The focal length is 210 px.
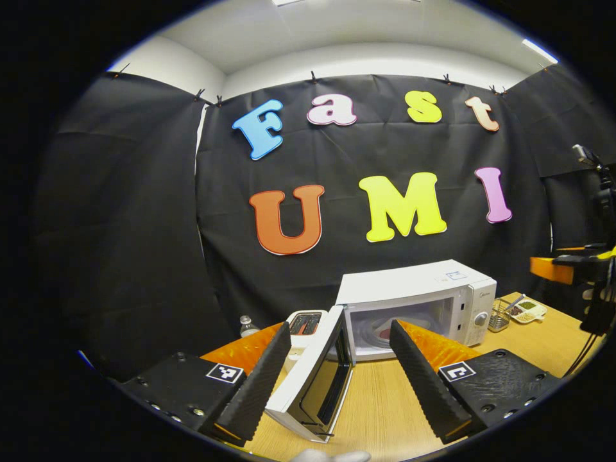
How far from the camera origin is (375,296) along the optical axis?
0.411 metres

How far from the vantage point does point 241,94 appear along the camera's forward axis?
0.852 metres

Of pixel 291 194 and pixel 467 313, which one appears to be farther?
pixel 291 194

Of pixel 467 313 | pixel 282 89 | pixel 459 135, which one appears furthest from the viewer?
pixel 282 89

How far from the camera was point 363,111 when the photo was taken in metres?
0.756

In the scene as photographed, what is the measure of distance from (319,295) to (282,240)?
27.6 centimetres

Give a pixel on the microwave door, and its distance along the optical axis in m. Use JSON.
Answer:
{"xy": [319, 381], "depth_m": 0.232}

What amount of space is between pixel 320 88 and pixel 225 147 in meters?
0.558

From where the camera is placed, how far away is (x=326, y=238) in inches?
30.13

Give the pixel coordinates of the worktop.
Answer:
[378,411]

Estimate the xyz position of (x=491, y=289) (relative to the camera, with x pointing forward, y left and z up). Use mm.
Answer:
(303, -403, -151)

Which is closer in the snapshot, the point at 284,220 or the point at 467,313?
the point at 467,313

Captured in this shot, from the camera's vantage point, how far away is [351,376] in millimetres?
386

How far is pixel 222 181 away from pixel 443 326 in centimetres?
98.6

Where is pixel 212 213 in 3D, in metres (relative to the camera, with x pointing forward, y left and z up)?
(0.796, 0.404, 0.080)

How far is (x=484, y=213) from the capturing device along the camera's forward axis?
626 millimetres

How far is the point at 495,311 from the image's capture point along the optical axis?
0.389 metres

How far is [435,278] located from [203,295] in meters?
0.819

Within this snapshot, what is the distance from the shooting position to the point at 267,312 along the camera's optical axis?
0.797m
